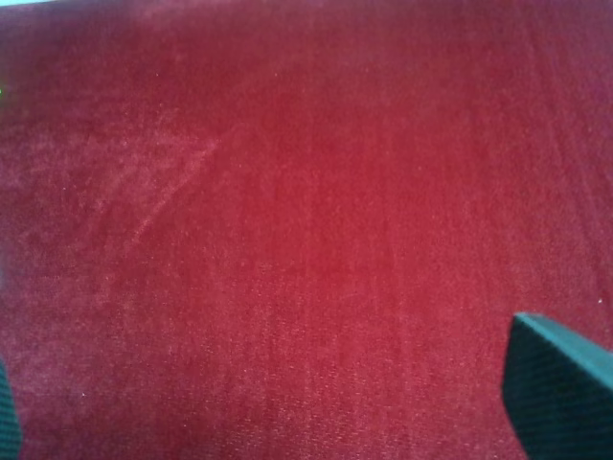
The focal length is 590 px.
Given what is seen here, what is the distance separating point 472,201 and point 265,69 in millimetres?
223

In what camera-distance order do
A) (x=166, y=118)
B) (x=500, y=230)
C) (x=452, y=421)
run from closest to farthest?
(x=452, y=421) → (x=500, y=230) → (x=166, y=118)

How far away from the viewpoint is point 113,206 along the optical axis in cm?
45.6

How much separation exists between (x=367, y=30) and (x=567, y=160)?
0.217 metres

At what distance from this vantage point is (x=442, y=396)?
355mm

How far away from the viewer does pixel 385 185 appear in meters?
0.445

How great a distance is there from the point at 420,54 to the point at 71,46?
329 millimetres

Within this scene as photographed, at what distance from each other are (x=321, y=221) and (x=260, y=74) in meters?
0.170

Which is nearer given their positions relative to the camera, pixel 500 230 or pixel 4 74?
pixel 500 230

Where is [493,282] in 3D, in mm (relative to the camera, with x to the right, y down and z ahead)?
(121, 27, 393)

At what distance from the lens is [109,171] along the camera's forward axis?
0.476 meters

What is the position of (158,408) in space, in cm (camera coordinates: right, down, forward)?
(-9.5, 10.3, 36.6)

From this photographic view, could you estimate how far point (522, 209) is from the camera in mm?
422

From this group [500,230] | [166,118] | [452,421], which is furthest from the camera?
[166,118]

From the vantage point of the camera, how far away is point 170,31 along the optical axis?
1.856 feet

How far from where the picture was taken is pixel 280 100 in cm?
50.3

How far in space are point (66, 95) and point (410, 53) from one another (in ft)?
1.009

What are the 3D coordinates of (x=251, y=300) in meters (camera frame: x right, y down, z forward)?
(-0.042, 0.040, 0.402)

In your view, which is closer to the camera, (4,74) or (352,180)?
(352,180)

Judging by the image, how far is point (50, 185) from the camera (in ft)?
1.551

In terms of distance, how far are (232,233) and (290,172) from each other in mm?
69

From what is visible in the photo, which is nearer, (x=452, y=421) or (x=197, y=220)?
(x=452, y=421)

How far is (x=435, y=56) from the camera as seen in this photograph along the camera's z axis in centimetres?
51.5
